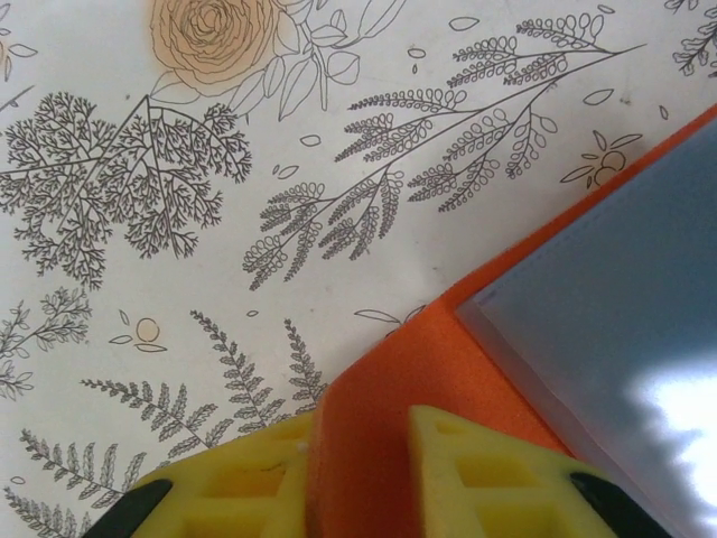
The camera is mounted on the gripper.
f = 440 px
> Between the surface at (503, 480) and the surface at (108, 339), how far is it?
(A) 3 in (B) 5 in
(B) 5 in
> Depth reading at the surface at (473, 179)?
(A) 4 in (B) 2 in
(A) 4 in
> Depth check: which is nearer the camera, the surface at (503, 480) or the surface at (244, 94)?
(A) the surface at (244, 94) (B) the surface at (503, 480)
(B) the surface at (503, 480)
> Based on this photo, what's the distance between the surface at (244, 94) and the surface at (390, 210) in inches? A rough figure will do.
2 in
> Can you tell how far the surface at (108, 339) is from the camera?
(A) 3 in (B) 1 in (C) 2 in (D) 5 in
(D) 5 in
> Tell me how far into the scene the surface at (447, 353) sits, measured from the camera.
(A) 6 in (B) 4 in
(B) 4 in
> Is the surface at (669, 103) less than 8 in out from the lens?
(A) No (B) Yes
(B) Yes
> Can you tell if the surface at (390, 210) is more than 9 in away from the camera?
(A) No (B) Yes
(A) No
